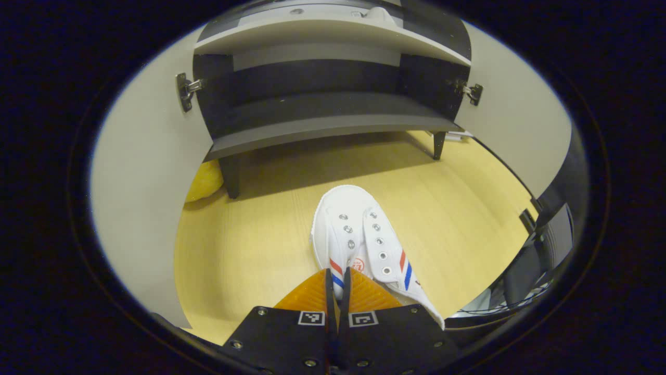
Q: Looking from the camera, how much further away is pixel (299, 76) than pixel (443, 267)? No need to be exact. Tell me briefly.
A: Around 134 millimetres deeper.
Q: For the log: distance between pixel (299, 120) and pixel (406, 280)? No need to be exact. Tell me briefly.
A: That's roughly 238 millimetres.
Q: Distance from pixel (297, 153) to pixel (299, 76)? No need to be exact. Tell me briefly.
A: The distance is about 228 millimetres.
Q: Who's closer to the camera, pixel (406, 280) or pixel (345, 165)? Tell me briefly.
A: Pixel (406, 280), by the look of it.
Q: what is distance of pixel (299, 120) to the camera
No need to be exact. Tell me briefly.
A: Somewhere near 196 millimetres.
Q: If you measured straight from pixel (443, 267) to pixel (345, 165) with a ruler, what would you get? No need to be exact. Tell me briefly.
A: ~260 millimetres
